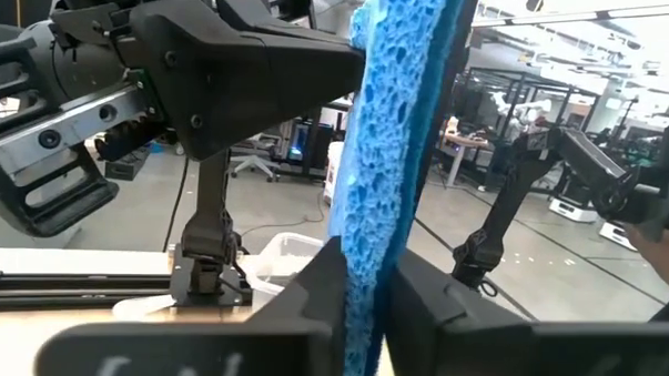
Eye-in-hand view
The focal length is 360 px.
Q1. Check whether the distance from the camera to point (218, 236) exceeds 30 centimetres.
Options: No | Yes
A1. Yes

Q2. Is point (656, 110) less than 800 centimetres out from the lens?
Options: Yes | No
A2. Yes

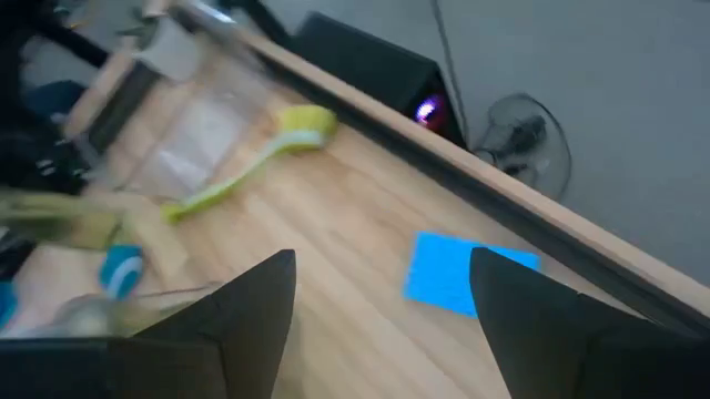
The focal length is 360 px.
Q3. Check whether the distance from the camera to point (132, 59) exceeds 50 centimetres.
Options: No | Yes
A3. Yes

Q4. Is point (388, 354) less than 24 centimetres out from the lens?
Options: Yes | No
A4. No

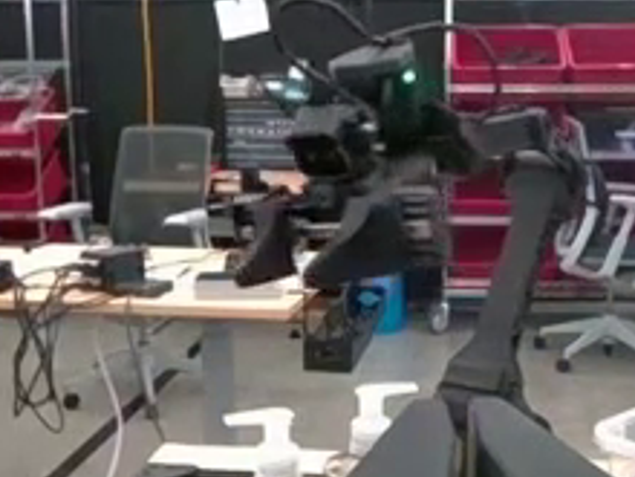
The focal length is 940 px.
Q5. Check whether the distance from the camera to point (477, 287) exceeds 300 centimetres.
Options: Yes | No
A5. Yes

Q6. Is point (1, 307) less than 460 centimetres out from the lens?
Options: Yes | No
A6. Yes

